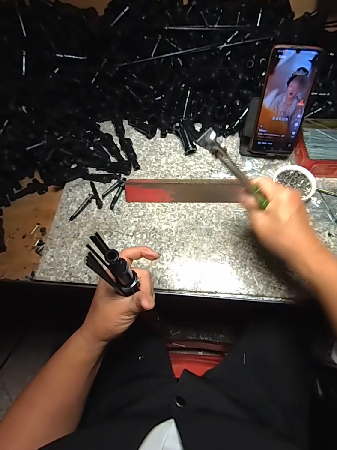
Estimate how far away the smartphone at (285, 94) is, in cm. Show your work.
Edge pixels: (298, 45), (270, 156)
Physical span across the view ≈ 19.1 cm
Span in pixels = √((298 − 270)² + (156 − 45)²) = 114 px
Focal length ≈ 250 px
Distance = focal length × physical span ÷ span in pixels = 250 × 19.1 ÷ 114 = 41.9 cm
